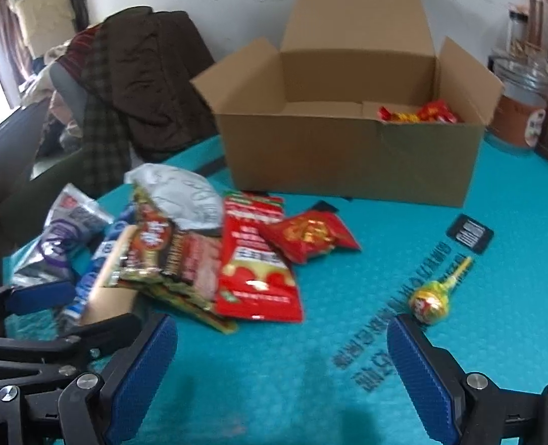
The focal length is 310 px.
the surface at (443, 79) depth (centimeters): 32.5
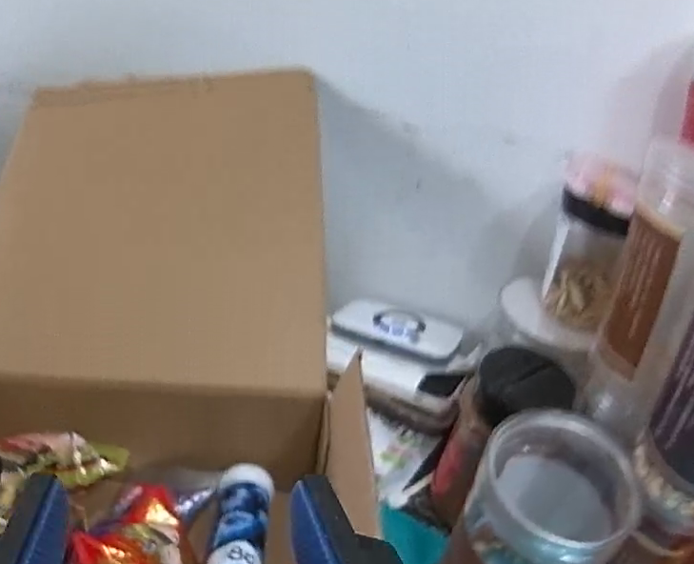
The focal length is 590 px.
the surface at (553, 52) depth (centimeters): 34.0
